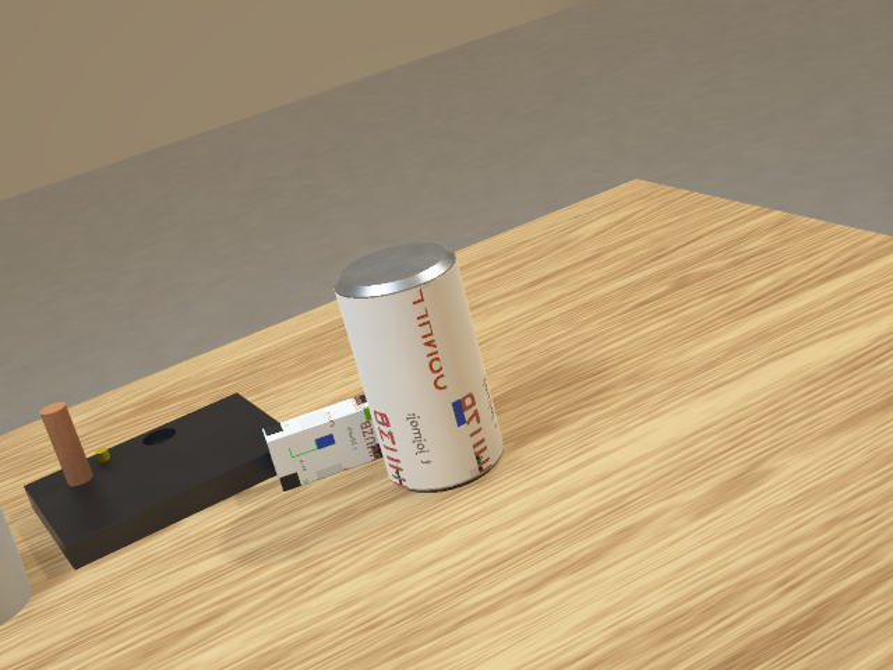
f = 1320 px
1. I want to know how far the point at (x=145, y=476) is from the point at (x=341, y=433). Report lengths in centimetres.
approx. 12.4cm
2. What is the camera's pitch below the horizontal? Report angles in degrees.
approx. 21 degrees
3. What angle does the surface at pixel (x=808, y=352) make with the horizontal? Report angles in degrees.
approx. 0 degrees
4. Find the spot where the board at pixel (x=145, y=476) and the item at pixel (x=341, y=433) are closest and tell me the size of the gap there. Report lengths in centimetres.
approx. 0.5cm
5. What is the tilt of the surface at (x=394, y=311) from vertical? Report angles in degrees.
approx. 0 degrees
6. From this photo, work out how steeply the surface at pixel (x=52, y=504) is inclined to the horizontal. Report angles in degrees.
approx. 0 degrees
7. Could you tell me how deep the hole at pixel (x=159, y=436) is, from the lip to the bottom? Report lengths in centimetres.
approx. 0.6cm
